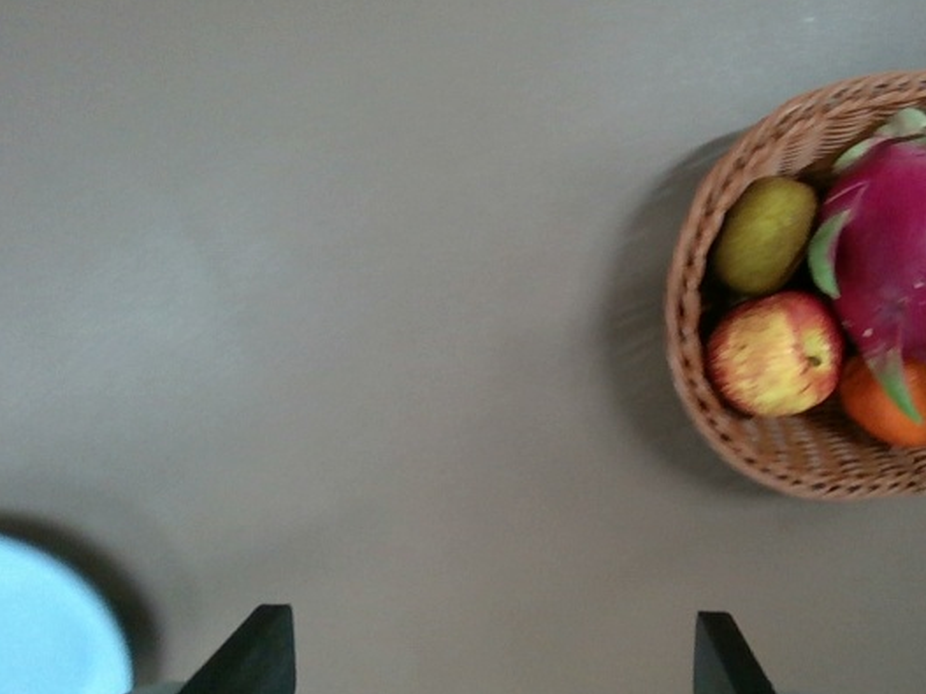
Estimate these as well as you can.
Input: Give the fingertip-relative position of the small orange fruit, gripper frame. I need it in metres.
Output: Right by 0.209 m, up by 0.034 m, forward by 0.250 m
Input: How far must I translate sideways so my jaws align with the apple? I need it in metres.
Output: Right by 0.139 m
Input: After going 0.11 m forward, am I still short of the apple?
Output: Yes
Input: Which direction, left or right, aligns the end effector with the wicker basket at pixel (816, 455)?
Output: Right
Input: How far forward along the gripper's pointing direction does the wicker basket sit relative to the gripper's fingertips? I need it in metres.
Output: 0.269 m
